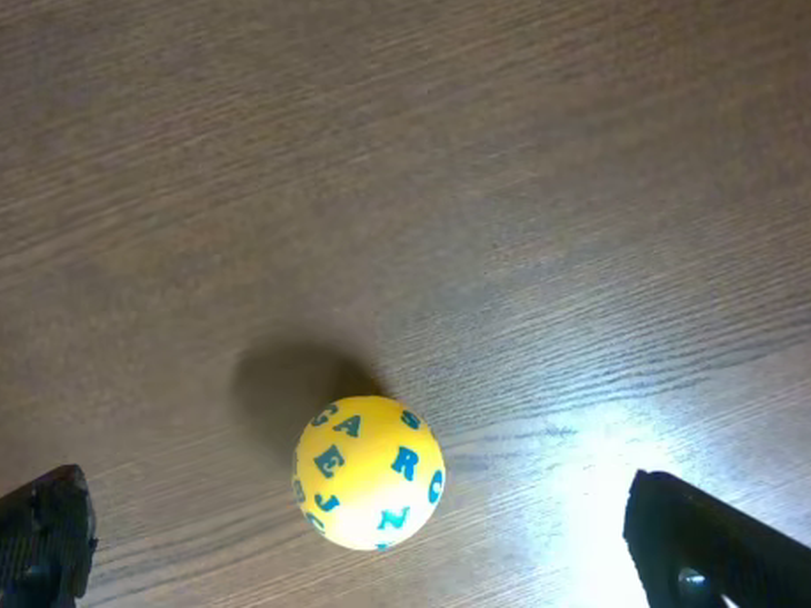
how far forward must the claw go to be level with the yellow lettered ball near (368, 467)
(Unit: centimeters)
10.5
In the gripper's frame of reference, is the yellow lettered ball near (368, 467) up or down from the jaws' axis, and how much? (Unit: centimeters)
down 8.8
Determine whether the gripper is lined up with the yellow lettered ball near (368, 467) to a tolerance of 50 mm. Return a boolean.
False
